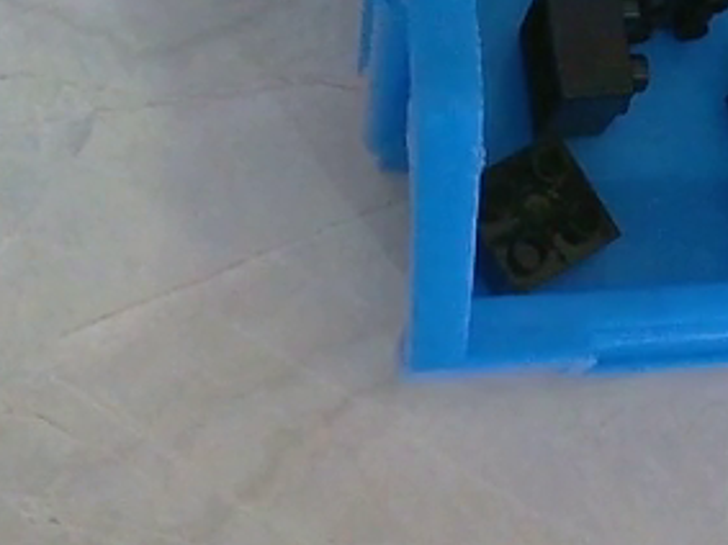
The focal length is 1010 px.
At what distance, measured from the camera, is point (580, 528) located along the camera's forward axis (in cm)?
25.9

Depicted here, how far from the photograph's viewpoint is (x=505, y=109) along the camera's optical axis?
0.912 ft

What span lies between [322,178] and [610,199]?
0.255 ft

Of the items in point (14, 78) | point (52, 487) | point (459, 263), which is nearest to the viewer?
point (459, 263)

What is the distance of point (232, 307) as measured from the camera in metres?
0.268

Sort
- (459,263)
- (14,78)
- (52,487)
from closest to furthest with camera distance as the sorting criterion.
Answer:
1. (459,263)
2. (52,487)
3. (14,78)

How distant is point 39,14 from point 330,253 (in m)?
0.098

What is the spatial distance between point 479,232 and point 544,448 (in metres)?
0.060

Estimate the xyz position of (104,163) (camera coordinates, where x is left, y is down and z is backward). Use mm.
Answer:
(66, -27, -274)

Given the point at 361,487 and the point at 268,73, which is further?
the point at 268,73

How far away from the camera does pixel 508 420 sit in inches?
10.40

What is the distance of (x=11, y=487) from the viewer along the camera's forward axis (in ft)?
0.840

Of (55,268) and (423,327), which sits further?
(55,268)

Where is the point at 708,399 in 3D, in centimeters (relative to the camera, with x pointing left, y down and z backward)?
(-9.4, 3.5, -26.7)

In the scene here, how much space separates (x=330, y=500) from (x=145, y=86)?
0.119 metres

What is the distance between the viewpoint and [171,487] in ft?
0.844

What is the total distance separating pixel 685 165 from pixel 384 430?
110 millimetres

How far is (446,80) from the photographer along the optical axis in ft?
0.539

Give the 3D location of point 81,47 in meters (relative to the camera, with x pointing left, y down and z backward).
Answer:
(0.073, -0.058, -0.281)

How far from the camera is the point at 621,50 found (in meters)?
0.250

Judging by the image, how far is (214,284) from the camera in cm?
26.9

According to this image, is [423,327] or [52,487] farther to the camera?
[52,487]

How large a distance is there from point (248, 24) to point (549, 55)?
0.083 meters
